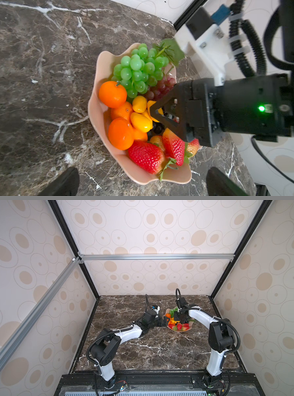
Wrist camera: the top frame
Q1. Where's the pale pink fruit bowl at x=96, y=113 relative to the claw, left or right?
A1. Left

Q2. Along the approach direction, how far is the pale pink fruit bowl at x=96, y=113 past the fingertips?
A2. 9.1 cm

